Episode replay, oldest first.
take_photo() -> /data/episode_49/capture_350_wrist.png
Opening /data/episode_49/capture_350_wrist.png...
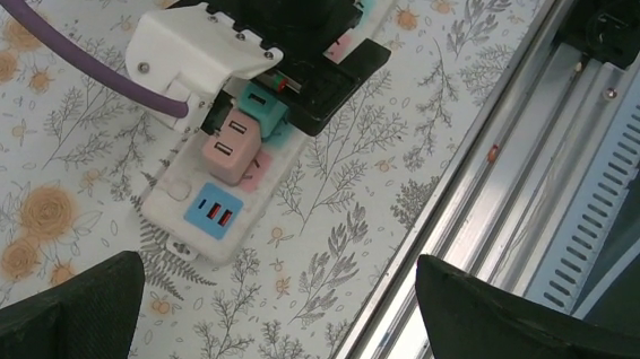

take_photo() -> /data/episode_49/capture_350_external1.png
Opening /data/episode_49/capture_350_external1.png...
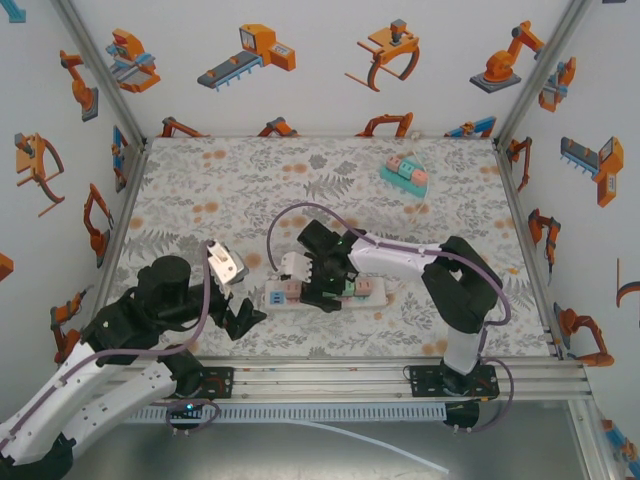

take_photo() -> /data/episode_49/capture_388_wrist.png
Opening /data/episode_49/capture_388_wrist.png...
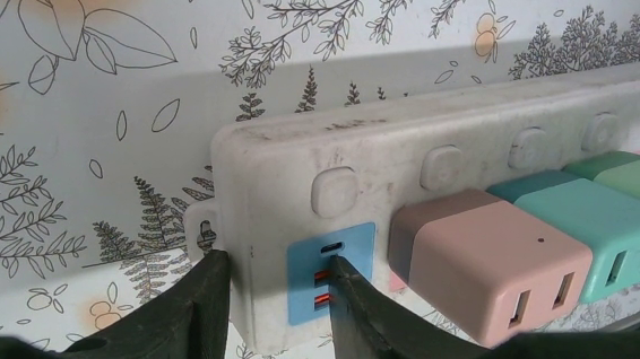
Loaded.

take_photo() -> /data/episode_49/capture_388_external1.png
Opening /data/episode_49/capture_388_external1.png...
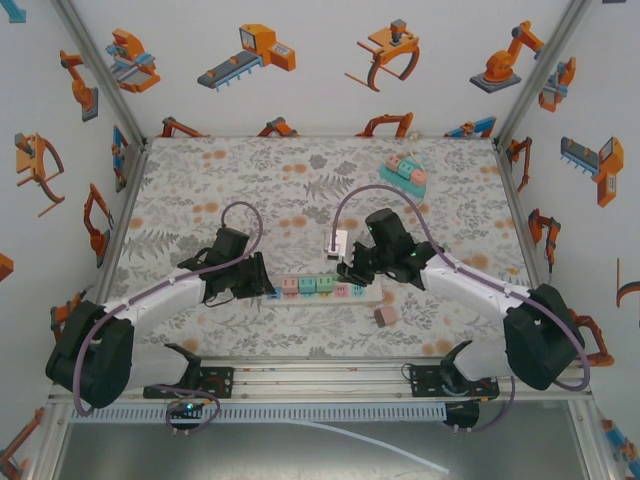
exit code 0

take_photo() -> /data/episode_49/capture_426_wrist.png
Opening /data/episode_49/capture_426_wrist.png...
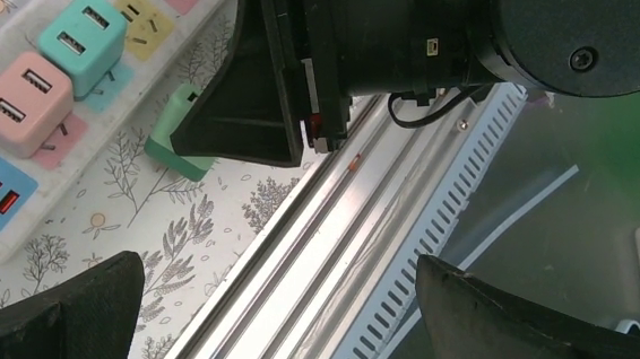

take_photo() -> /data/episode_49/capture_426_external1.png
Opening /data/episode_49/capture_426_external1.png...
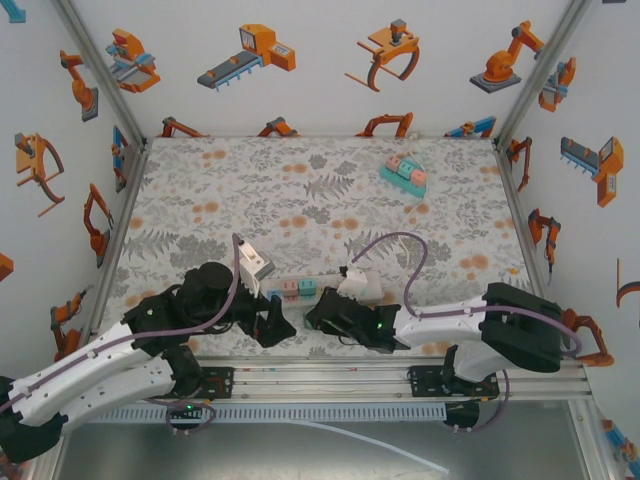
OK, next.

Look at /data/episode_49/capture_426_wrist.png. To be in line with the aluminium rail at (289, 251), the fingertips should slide 0.9 centimeters right.
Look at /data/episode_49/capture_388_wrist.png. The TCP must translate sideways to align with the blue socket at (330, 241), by 1.7 centimeters right.
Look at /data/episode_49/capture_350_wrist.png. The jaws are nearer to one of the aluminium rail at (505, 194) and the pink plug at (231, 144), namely the pink plug.
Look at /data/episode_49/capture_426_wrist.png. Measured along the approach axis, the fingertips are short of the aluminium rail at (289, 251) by 10.6 centimeters.
